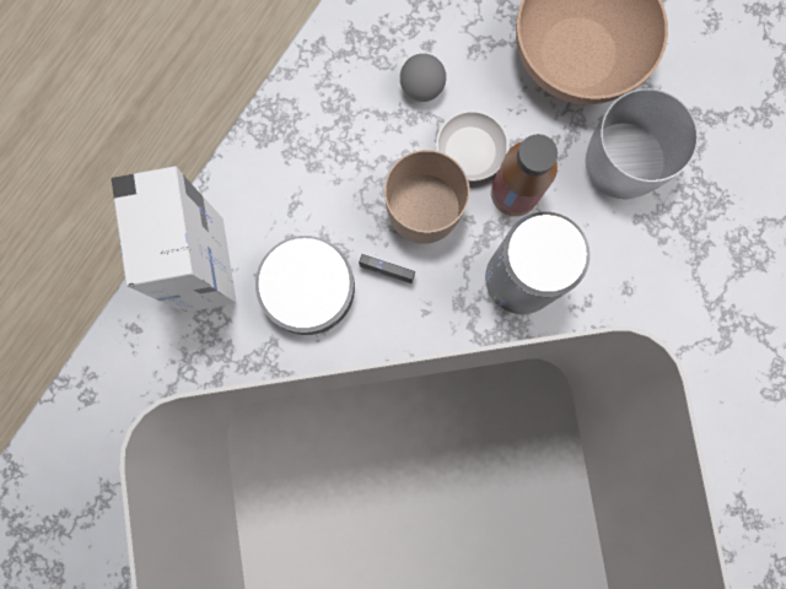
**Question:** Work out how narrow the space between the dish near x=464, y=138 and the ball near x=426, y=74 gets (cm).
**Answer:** Roughly 2.3 centimeters.

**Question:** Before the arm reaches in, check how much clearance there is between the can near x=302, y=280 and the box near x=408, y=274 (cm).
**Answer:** Roughly 0.8 centimeters.

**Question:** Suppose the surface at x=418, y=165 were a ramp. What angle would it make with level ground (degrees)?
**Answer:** Roughly 87°.

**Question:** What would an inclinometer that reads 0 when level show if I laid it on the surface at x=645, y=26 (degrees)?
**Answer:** Roughly 62°.

